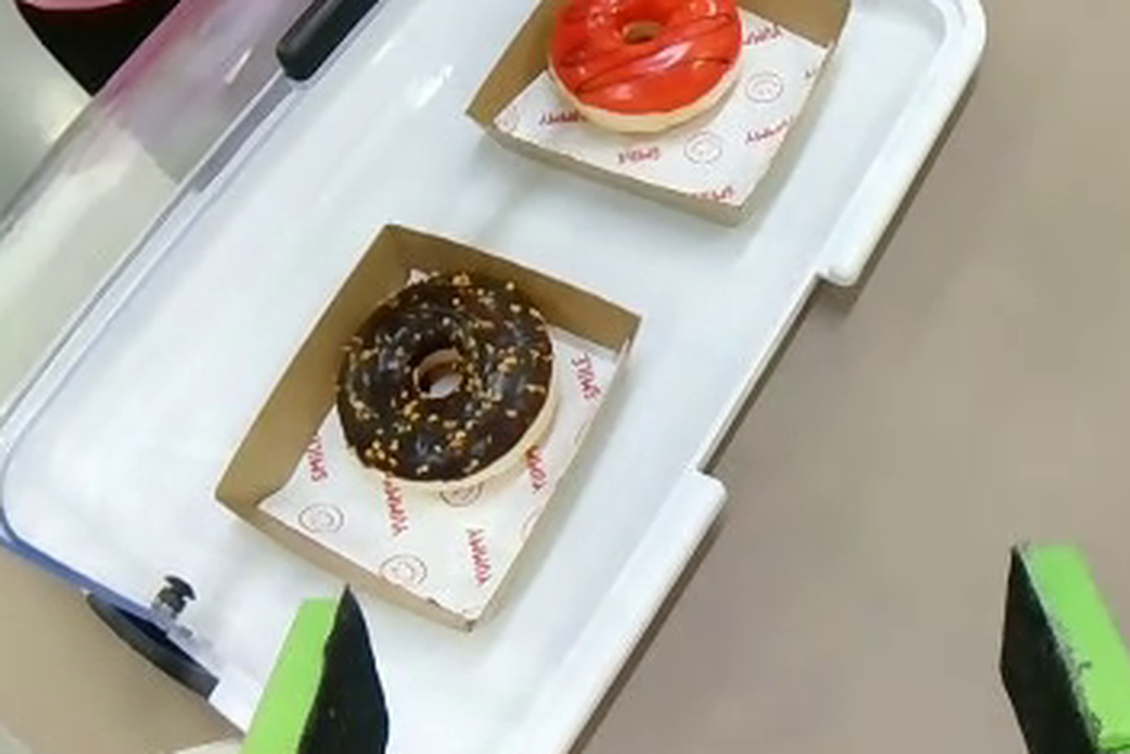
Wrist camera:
With pixel columns counted from the left edge, is the white display tray near column 113, row 450's column minus the centre column positive or negative?
negative

Counting pixel rows from the top of the image, which of the dark donut near column 454, row 322 or the red-iced donut near column 646, row 46 has the higher row index?
the dark donut

Turn the image upside down: which of the dark donut near column 454, row 322 or the red-iced donut near column 646, row 46 would now appear higher?
the dark donut

If the wrist camera rolled 180 degrees about its lens axis, on which side of the dark donut near column 454, row 322 would the red-iced donut near column 646, row 46 appear, left or right?
left

For a person facing the camera, which one is on their left, the red-iced donut near column 646, row 46 or the dark donut near column 454, row 322?
the red-iced donut

